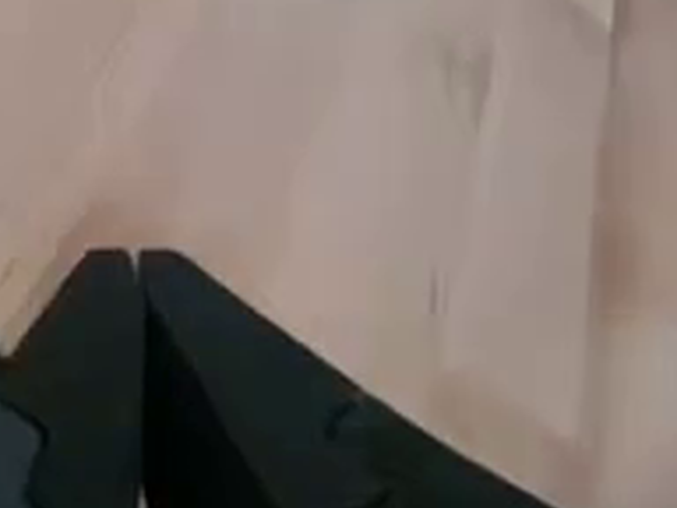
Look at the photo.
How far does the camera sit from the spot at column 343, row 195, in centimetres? 30.7 cm
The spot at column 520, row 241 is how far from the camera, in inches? 13.4 in
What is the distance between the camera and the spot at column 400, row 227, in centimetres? 31.4 cm
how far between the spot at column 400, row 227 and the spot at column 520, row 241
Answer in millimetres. 43 mm
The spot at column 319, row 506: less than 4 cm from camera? Nope
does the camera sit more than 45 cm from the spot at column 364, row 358 Nope
